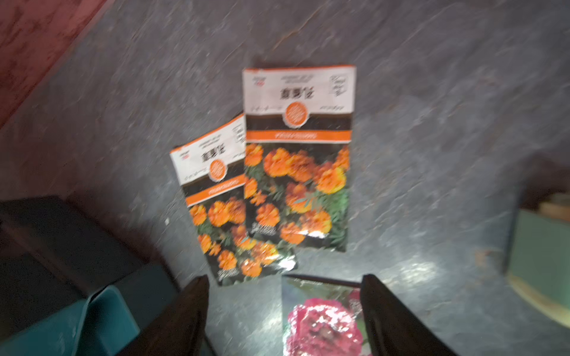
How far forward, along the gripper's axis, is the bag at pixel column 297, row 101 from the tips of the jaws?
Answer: Approximately 15.3 centimeters.
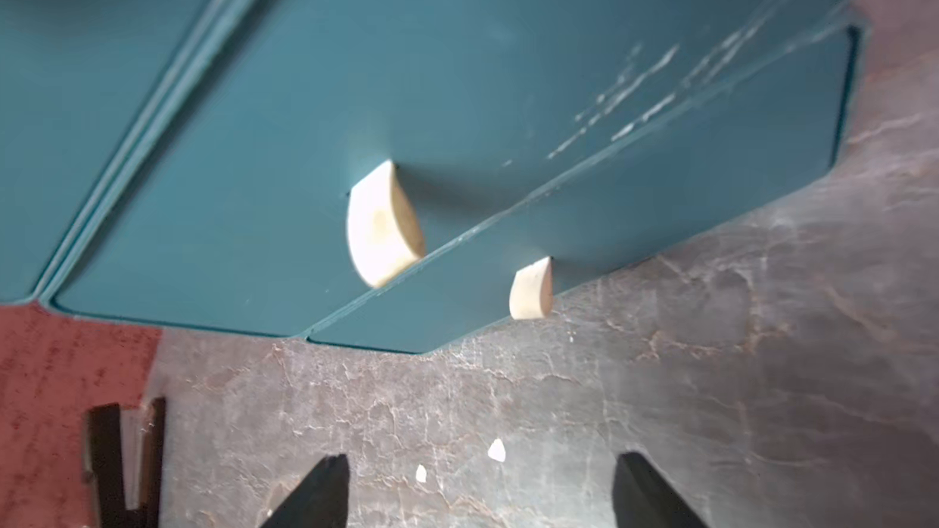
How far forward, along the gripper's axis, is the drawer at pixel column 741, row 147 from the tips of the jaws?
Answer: Approximately 4.4 centimeters.
